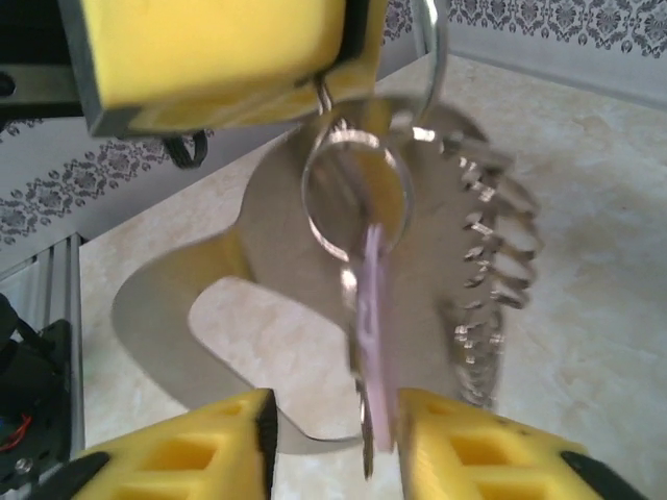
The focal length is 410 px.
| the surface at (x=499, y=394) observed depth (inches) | 12.0 |
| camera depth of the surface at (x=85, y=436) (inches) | 15.3 |
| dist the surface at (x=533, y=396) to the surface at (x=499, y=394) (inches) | 0.9 |
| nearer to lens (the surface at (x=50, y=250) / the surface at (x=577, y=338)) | surface at (x=577, y=338) |
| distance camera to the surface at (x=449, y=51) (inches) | 30.4 |
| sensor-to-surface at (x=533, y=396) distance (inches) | 11.7 |
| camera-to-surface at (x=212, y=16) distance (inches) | 2.0 |
